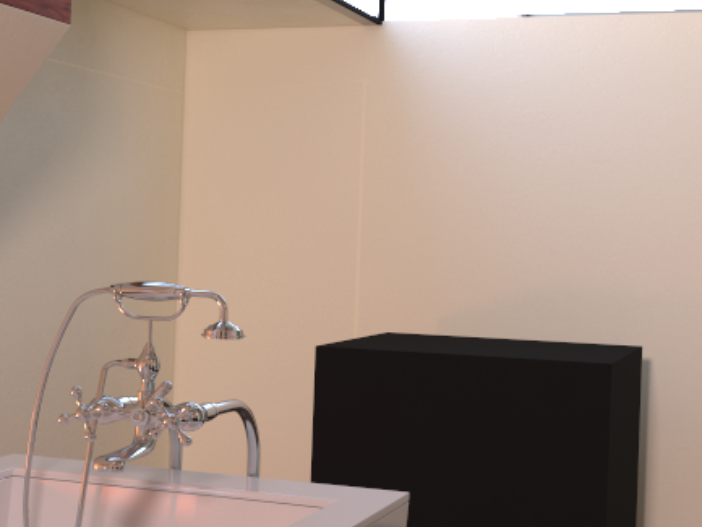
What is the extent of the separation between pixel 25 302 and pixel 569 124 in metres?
2.05

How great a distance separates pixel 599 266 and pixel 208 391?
1.59 m

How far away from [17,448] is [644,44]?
258 cm

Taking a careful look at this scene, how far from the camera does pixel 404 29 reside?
5.42m

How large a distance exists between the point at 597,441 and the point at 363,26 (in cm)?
205

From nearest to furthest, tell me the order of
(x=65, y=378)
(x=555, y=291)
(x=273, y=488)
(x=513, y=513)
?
(x=273, y=488)
(x=513, y=513)
(x=65, y=378)
(x=555, y=291)

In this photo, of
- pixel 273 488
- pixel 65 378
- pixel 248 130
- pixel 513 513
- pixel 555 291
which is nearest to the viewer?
pixel 273 488

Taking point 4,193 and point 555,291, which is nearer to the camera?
point 4,193

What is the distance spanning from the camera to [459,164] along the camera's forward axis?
535 centimetres

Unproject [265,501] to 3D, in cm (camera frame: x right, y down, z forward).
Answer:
(-15, 41, 249)

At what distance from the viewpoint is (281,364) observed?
18.3 ft

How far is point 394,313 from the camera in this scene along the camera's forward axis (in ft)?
17.8

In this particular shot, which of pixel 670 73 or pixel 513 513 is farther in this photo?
pixel 670 73

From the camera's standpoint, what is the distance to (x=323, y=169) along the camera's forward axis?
217 inches

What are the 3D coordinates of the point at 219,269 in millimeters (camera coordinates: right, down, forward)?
(-517, 25, 5632)

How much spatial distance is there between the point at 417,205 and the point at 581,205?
60 centimetres

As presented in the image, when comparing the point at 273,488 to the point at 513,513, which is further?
the point at 513,513

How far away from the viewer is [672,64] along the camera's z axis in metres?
5.13

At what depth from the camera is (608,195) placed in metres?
5.19

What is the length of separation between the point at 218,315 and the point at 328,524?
344 cm

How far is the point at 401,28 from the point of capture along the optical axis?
5.42 m

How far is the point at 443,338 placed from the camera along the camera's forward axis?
4.91m

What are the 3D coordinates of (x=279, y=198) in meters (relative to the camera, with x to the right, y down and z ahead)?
(-0.28, -0.25, 5.56)
